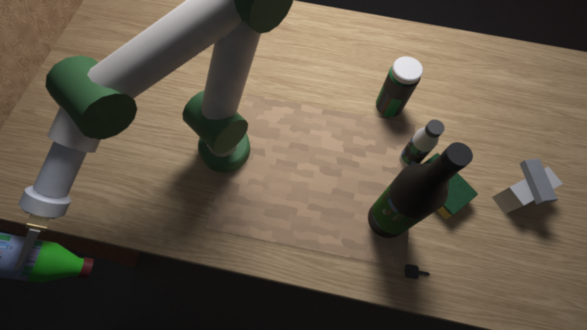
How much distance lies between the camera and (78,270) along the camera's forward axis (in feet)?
1.67

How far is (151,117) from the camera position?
747mm

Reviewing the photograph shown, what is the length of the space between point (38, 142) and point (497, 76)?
3.449ft

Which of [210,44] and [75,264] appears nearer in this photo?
[210,44]

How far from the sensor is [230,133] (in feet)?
1.92

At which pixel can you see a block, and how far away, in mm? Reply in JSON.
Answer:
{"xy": [521, 193], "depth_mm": 634}

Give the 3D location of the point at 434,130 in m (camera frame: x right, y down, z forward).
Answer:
(0.246, -0.060, 0.590)

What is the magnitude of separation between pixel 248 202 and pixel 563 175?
665mm

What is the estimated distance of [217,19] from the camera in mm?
427

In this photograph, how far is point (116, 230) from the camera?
646mm

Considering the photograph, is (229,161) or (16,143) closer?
(229,161)

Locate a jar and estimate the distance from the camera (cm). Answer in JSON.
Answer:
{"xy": [399, 86], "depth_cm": 65.9}

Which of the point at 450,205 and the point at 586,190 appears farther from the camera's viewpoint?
the point at 586,190

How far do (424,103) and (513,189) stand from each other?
262 millimetres

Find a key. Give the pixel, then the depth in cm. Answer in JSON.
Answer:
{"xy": [414, 272], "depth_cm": 62.5}

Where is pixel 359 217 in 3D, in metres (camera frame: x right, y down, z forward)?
(0.131, 0.103, 0.667)

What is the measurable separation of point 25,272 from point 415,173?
55.0 centimetres

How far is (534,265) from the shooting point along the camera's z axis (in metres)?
0.64

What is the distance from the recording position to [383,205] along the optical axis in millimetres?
562

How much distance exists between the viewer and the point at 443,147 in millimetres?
736
